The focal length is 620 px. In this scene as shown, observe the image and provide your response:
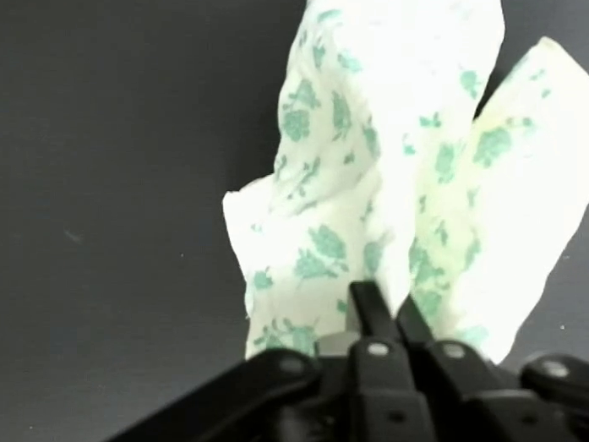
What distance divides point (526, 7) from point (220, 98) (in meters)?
0.135

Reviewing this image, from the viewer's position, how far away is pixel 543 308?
1.019 ft

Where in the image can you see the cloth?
(367,152)

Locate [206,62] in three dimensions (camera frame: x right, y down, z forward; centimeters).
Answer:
(-4.0, -7.2, 28.6)

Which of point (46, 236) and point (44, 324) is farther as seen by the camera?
point (44, 324)

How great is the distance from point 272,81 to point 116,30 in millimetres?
76

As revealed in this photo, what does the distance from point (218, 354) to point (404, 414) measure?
0.896 feet

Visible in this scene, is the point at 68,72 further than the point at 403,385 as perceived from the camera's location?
Yes

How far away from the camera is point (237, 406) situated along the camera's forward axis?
0.341ft

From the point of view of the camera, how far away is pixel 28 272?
35.7 centimetres

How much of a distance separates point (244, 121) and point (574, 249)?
0.166 meters

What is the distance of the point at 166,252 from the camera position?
1.095 feet

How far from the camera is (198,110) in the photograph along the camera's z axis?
0.296 metres

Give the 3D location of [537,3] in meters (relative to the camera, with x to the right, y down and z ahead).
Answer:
(0.095, -0.085, 0.254)

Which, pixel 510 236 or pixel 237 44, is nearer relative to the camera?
pixel 510 236

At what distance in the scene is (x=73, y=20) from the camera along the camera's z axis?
0.945ft

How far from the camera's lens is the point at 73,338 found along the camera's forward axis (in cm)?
37.3

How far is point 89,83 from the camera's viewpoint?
300 millimetres
